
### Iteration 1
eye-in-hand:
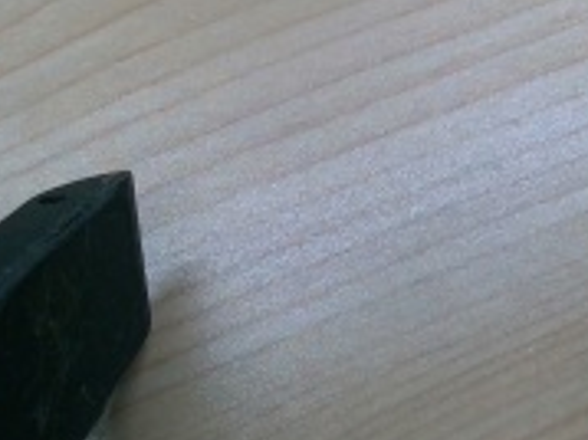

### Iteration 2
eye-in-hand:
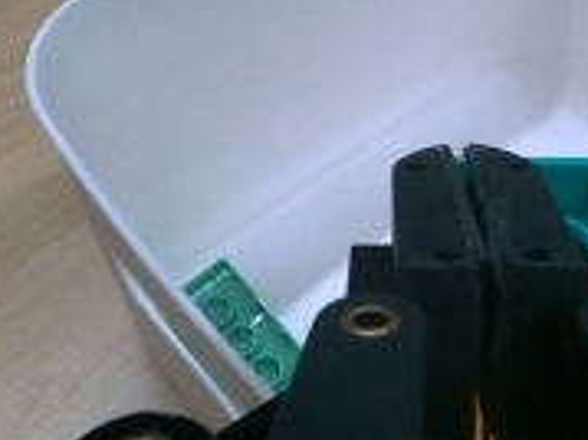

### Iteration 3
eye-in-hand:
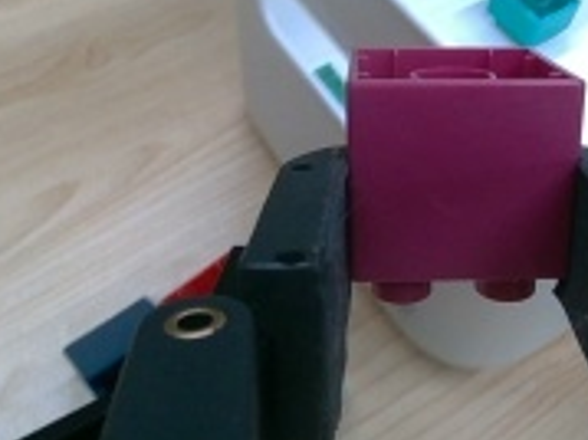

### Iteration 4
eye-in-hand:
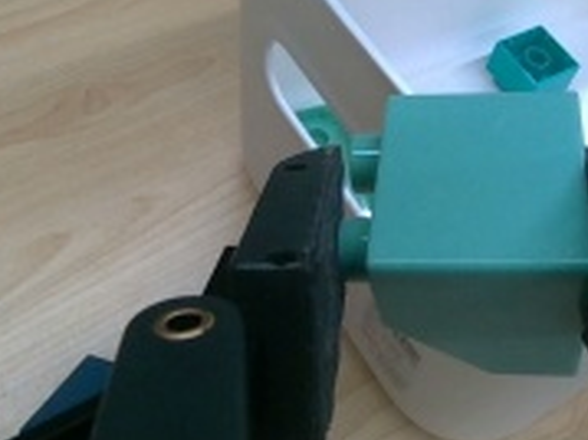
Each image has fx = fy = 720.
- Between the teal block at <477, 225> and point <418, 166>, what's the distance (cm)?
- 1.3 centimetres.
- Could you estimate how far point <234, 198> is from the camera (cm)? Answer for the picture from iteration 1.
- 11.0 centimetres.
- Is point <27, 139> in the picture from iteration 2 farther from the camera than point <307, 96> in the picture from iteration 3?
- Yes.
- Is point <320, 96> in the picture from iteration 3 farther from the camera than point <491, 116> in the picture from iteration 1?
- Yes.
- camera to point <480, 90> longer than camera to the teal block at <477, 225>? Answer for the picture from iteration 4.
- Yes.
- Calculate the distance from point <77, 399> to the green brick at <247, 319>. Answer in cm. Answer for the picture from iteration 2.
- 7.2 centimetres.
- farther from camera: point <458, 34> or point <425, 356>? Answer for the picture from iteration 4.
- Point <458, 34>.
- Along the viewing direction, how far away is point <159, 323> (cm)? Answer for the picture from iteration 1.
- 10.3 centimetres.
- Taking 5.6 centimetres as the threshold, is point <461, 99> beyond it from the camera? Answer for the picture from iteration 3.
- Yes.
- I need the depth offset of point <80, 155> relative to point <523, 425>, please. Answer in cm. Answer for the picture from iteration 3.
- 4.9 centimetres.
